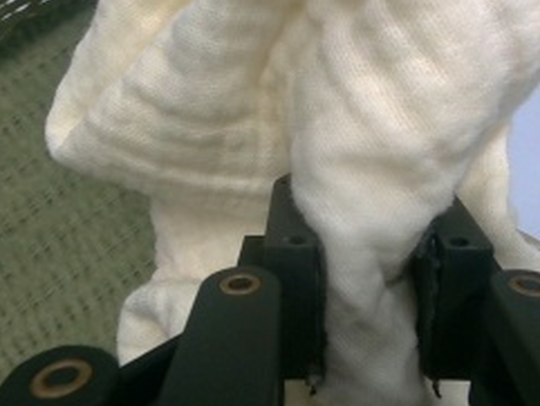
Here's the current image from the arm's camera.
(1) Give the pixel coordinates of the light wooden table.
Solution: No light wooden table in view, so I can't say.
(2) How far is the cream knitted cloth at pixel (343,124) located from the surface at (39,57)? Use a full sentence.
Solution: The surface at (39,57) lies at a distance from the cream knitted cloth at pixel (343,124) of about 12.9 inches.
